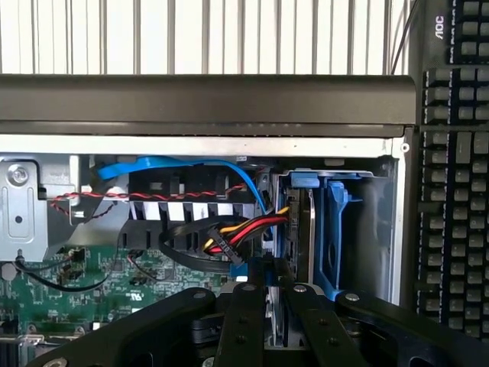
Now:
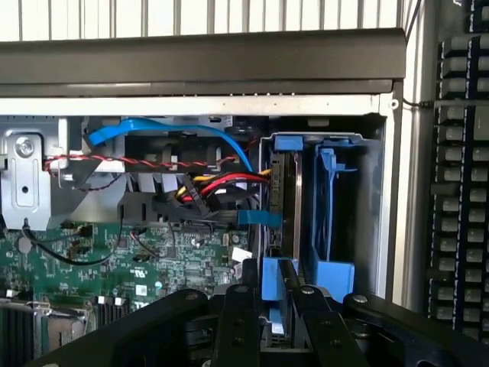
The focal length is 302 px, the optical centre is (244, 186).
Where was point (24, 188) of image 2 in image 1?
[18, 218]
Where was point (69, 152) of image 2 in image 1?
[81, 189]
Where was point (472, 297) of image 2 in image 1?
[456, 307]
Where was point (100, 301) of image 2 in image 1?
[95, 328]
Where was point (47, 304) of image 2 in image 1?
[35, 334]
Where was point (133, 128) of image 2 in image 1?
[149, 166]
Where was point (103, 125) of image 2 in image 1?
[117, 161]
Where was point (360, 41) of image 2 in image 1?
[372, 88]
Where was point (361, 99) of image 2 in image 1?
[375, 143]
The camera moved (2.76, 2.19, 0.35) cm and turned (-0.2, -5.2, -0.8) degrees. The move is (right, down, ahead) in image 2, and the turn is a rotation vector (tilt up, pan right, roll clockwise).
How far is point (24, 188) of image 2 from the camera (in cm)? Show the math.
Same point in image 1: (18, 218)
Lens distortion: small
Without the rotation = (18, 218) rotated by (0.2, 5.2, 0.8) degrees = (58, 212)
Shift in x = 58 - 24 = 34 px
Pixels from centre = 58 - 244 = -186 px
Depth = (focal length · move right - pixels from centre · move ahead) / shift = (302 · 2.76 - (-186) · 0.35) / 34 = (833.52 - (-65.1)) / 34 = 898.62 / 34 = 26.4 cm
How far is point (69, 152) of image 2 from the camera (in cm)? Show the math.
Same point in image 1: (81, 189)
Lens distortion: small
Without the rotation = (81, 189) rotated by (0.2, 5.2, 0.8) degrees = (115, 186)
Shift in x = 115 - 69 = 46 px
Pixels from centre = 115 - 244 = -129 px
Depth = (focal length · move right - pixels from centre · move ahead) / shift = (302 · 2.76 - (-129) · 0.35) / 46 = (833.52 - (-45.15)) / 46 = 878.67 / 46 = 19.1 cm
